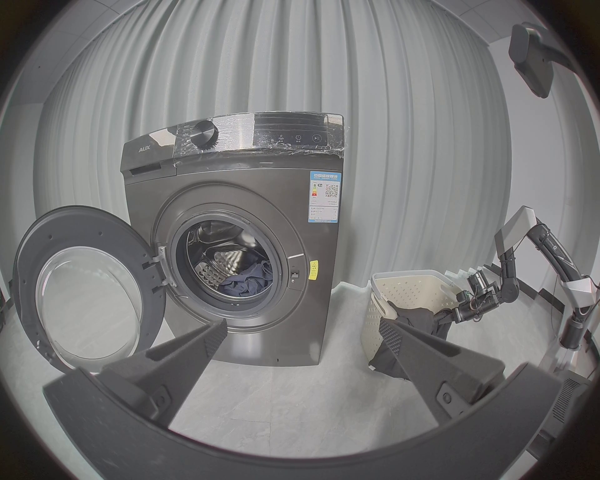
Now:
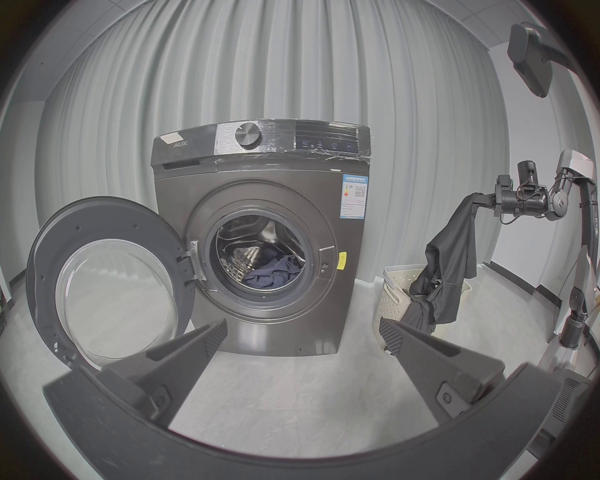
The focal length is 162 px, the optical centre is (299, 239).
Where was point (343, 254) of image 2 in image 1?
[315, 263]
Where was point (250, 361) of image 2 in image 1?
[228, 368]
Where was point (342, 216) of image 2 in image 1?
[311, 219]
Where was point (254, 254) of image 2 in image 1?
[237, 258]
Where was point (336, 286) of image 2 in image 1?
[310, 296]
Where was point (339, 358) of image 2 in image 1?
[320, 370]
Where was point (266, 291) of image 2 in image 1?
[238, 299]
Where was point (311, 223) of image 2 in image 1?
[276, 228]
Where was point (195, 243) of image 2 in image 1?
[163, 248]
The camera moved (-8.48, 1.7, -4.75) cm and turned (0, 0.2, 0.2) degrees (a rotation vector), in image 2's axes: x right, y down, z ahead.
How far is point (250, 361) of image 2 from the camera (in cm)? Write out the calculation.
Same point in image 1: (228, 368)
Lens distortion: too large to triangulate
Depth ≈ 57.5 cm
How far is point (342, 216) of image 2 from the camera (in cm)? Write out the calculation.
Same point in image 1: (311, 219)
Lens distortion: small
With the camera's turn undone = (311, 219) rotated by (0, -0.2, -0.2) degrees = (310, 219)
Parallax in x = 310 - 342 = -32 px
Pixels from centre = 310 - 299 = 11 px
Depth = (focal length × move right - pixels from centre × move ahead) / parallax = (162 × (-8.48) - 11 × (-4.75)) / (-32) = (-1373.76 - (-52.25)) / (-32) = -1321.51 / (-32) = 41.3 cm
